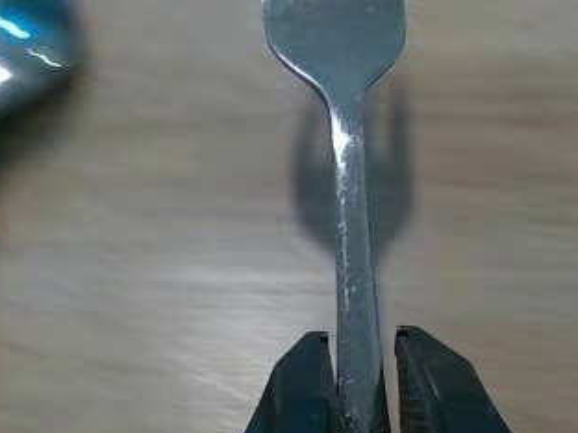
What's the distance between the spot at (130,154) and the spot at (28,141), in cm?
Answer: It comes to 2.2 centimetres.
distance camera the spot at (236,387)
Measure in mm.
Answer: Depth: 119 millimetres.
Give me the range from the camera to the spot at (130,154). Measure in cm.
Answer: 14.5 centimetres.
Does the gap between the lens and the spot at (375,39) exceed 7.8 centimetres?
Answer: yes
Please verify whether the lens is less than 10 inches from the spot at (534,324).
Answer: yes
